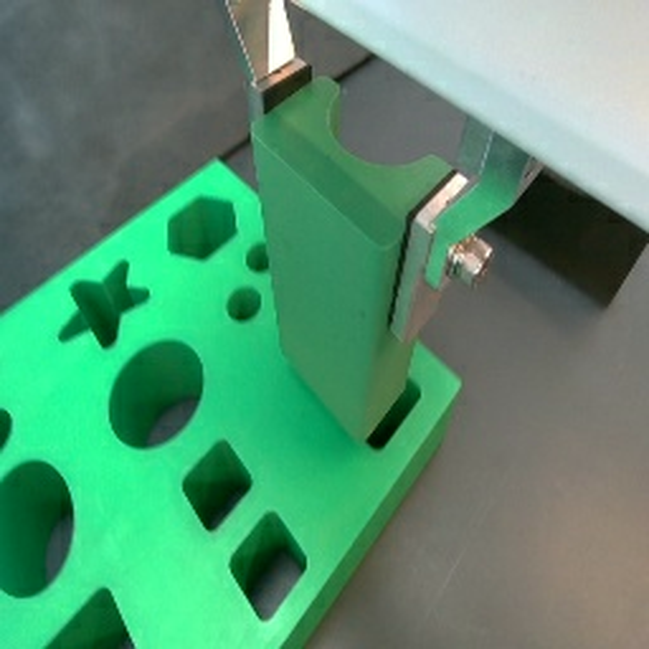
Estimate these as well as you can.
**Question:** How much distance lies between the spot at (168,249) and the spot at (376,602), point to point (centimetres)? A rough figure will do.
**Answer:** approximately 21 centimetres

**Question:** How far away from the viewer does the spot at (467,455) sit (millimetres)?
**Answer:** approximately 246 millimetres

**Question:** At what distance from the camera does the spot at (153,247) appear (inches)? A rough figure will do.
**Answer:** approximately 11 inches

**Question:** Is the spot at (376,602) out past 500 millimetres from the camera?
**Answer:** no

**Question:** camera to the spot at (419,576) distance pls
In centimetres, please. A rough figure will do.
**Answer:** approximately 22 centimetres

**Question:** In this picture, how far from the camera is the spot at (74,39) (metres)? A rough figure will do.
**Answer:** approximately 0.33 metres

